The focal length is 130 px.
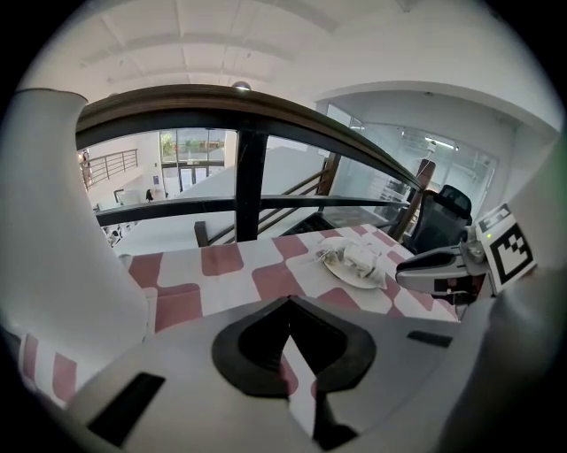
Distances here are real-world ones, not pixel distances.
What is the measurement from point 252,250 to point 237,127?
0.776 feet

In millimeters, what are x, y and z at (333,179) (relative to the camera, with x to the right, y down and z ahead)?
(801, -864, 2142)

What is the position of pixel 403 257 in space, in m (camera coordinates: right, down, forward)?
(0.350, 0.085, 0.323)

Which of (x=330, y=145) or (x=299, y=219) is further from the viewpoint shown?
(x=299, y=219)

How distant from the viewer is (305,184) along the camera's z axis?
2.046 meters

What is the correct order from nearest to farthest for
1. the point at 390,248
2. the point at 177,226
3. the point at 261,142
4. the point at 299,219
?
the point at 261,142 → the point at 390,248 → the point at 177,226 → the point at 299,219

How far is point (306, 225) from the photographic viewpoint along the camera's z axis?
7.628ft

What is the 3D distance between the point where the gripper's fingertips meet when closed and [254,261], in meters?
0.136

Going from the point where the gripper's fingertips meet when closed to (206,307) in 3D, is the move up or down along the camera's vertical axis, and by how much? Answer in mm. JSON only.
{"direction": "down", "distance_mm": 47}

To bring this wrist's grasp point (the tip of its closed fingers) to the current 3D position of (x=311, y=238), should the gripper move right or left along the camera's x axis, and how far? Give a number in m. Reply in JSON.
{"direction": "right", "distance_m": 0.053}

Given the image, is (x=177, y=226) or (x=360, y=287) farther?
(x=177, y=226)

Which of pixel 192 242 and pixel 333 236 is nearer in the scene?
pixel 333 236

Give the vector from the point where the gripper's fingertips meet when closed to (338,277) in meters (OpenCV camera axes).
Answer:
(0.082, 0.029, 0.107)

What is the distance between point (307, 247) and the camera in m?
0.291

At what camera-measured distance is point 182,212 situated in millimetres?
251

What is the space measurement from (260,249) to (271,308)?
177mm

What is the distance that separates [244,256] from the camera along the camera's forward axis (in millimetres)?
235

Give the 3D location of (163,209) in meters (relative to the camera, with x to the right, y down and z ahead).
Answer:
(-0.263, -0.044, 0.226)

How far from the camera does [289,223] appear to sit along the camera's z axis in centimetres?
229.3

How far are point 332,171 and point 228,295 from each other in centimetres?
233.1

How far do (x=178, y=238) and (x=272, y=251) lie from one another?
6.633 ft

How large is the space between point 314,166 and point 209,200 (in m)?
2.089

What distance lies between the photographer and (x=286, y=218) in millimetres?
2233

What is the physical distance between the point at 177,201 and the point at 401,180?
1.035m

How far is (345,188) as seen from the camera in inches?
158.27

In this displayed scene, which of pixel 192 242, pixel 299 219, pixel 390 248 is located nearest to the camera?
pixel 390 248

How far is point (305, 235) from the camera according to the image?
0.330 metres
